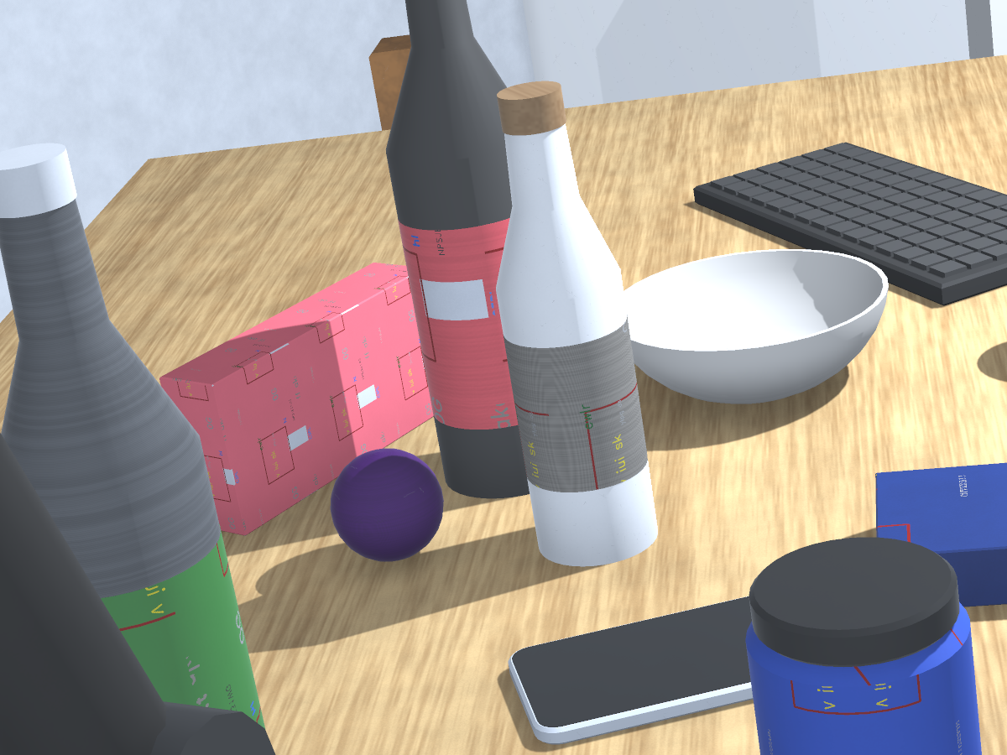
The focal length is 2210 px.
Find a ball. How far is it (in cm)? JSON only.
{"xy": [387, 505], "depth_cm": 108.0}
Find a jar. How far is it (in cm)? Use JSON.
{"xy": [862, 653], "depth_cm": 77.3}
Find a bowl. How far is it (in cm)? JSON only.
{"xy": [754, 316], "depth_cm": 130.7}
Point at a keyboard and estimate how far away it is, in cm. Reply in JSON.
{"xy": [876, 217], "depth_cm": 143.9}
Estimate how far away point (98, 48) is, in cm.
358.6
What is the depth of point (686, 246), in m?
1.498
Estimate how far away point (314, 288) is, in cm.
153.9
